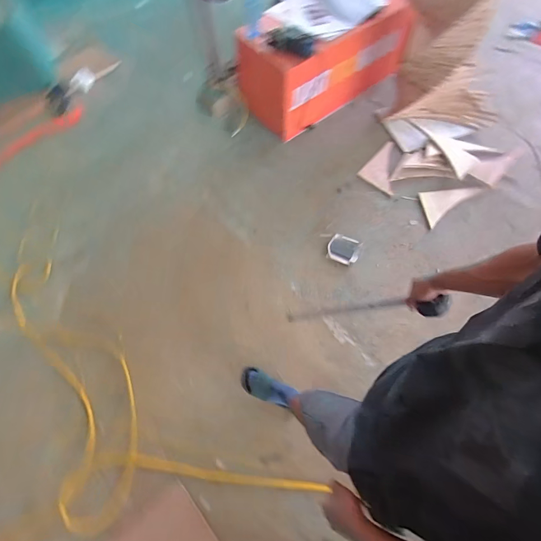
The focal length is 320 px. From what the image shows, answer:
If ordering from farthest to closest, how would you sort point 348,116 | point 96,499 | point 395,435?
point 348,116 > point 96,499 > point 395,435

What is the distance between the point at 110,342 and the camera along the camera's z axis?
4.714ft

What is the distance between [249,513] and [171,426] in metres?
0.44

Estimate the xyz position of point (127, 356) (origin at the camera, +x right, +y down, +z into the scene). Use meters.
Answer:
(-0.629, 0.378, 1.399)

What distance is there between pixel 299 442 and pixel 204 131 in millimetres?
1828

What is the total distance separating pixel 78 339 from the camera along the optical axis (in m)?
1.43

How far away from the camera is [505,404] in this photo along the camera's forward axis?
0.887 feet

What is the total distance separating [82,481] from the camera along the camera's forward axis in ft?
3.91

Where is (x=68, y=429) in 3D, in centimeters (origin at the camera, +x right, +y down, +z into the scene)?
(-85.9, 67.3, 135.0)

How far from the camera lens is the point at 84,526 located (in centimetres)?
113.0

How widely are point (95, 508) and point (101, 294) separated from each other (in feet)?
2.86

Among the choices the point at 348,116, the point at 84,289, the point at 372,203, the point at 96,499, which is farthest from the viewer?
the point at 348,116

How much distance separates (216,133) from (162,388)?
1520 mm

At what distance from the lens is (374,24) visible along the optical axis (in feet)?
5.25

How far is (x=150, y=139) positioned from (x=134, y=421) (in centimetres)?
161.8

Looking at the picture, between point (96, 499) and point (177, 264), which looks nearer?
point (96, 499)

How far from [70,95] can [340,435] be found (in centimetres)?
255.6

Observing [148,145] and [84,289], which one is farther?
[148,145]

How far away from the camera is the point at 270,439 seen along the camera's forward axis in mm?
1271

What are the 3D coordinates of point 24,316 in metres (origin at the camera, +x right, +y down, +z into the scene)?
(-1.152, 0.217, 1.493)

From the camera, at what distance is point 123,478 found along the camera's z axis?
1221 millimetres

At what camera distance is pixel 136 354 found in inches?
55.39

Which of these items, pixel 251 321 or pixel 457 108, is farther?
pixel 457 108
